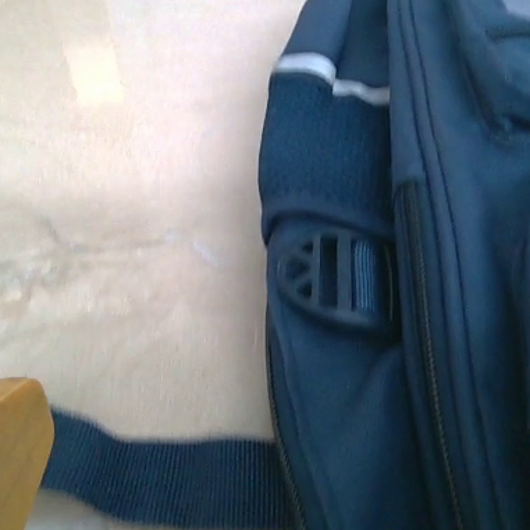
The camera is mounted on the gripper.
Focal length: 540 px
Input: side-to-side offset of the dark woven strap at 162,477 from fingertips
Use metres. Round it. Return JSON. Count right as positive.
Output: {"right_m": -0.04}
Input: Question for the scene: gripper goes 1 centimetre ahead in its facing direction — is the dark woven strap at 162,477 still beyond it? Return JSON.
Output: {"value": true}
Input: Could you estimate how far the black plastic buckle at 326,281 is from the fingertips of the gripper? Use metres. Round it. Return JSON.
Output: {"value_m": 0.07}
